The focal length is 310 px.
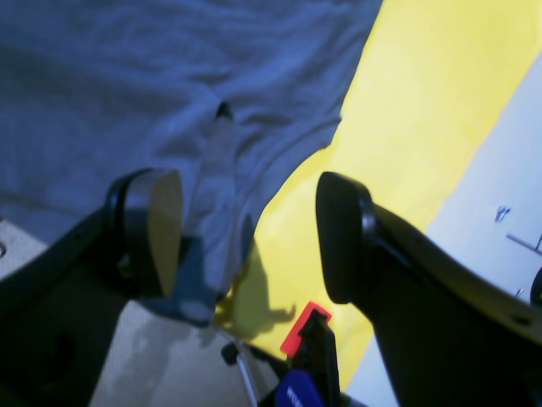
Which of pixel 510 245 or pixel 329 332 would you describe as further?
pixel 510 245

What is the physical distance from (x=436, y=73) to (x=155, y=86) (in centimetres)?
26.9

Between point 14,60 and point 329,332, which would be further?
point 329,332

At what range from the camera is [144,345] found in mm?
936

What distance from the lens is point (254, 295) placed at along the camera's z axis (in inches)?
10.87

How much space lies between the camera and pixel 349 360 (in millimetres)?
338

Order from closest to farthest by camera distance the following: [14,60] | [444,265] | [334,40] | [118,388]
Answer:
[444,265], [14,60], [334,40], [118,388]

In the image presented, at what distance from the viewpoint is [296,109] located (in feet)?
0.84

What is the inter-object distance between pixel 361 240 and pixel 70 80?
0.20m

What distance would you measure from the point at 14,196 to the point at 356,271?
0.683 feet

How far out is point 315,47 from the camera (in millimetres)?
245

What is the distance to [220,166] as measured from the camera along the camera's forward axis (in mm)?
236

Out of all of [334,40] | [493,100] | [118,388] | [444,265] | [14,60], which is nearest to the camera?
[444,265]

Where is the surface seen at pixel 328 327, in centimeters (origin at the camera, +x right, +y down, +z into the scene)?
(5.3, 11.5, 29.5)

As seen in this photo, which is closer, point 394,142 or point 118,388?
point 394,142

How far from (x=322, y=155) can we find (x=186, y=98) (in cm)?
12.7

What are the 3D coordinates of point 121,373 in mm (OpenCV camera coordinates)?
(-464, 529, 919)

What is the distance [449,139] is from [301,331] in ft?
0.82

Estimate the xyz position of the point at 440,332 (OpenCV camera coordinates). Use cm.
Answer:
(3.3, 2.6, 6.4)

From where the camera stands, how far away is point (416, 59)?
0.30 metres

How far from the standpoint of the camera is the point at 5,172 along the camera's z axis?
178 millimetres

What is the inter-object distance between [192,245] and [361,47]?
21.1cm

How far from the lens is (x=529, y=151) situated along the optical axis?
16.24 inches
